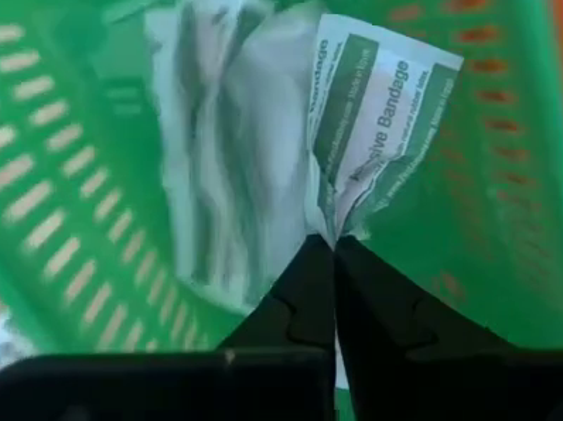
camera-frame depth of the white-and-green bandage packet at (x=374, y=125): 10.9 centimetres
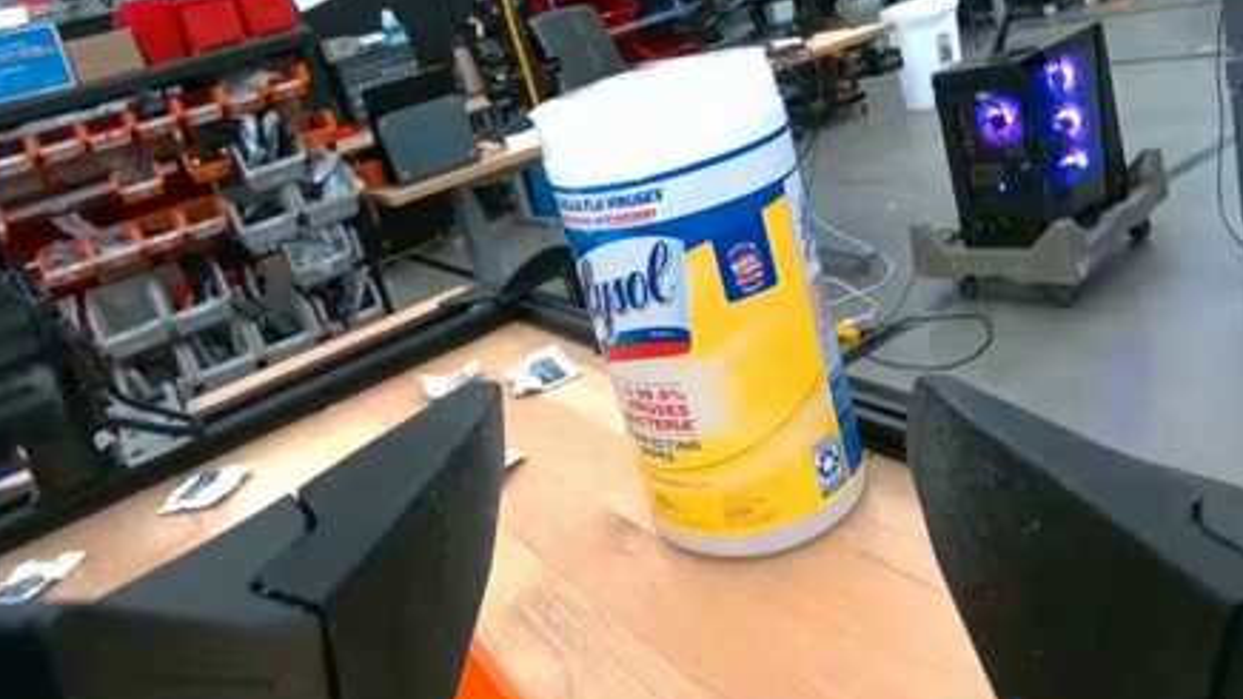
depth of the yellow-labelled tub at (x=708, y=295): 36.7 centimetres
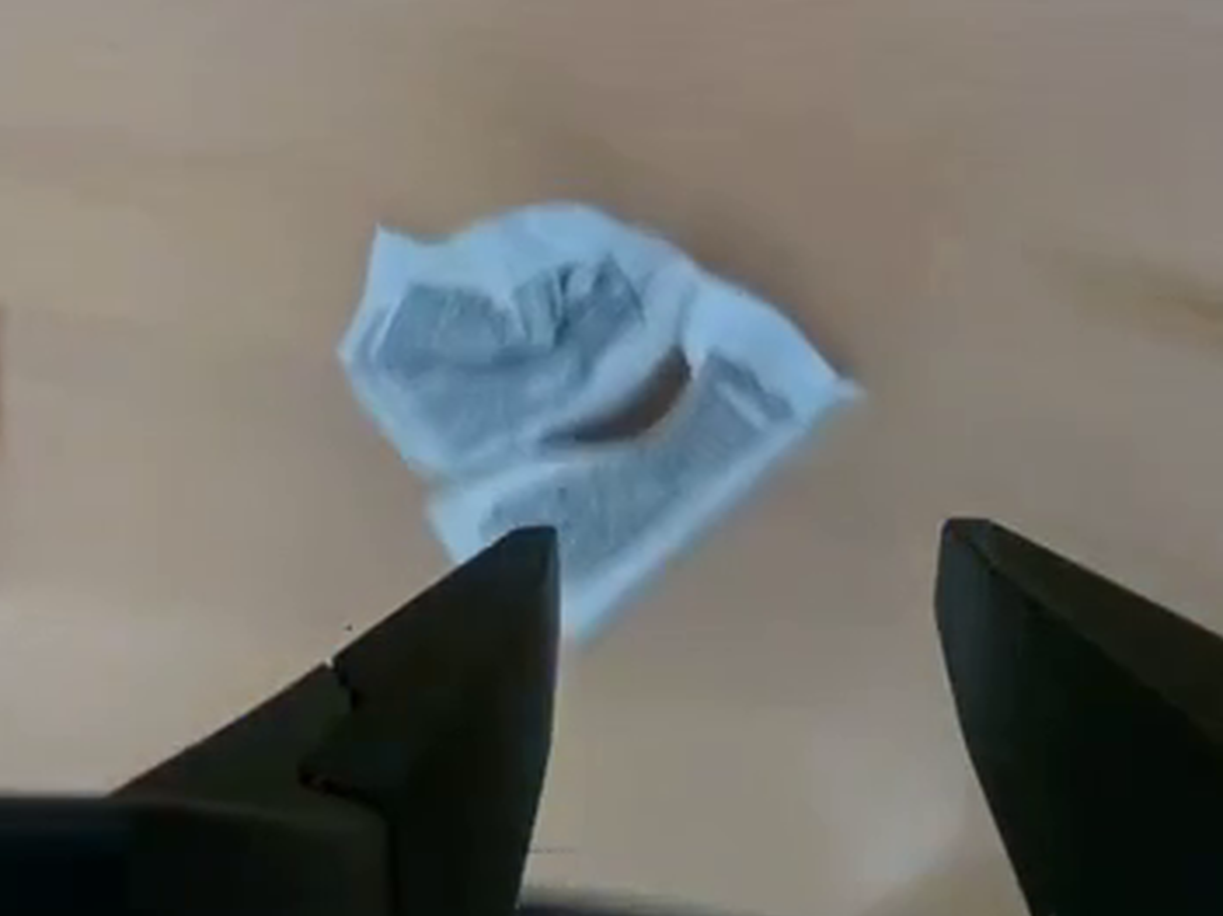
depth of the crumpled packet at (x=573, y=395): 15.2 centimetres
